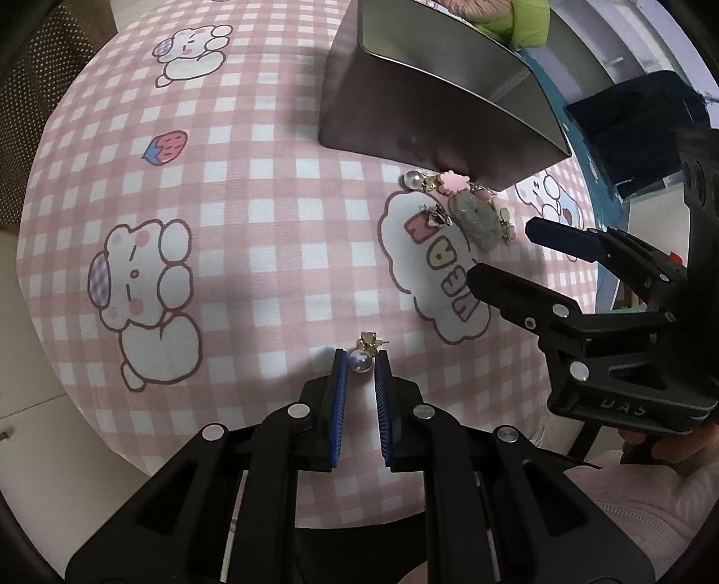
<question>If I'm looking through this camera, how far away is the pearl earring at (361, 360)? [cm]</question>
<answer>12.6</answer>
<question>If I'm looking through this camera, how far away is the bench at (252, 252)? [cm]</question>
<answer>11.8</answer>
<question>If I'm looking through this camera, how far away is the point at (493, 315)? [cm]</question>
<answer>16.4</answer>
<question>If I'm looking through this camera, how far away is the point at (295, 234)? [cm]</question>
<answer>12.6</answer>
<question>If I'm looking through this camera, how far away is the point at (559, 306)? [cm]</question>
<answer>8.4</answer>
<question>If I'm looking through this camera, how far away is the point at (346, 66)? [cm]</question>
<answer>8.6</answer>
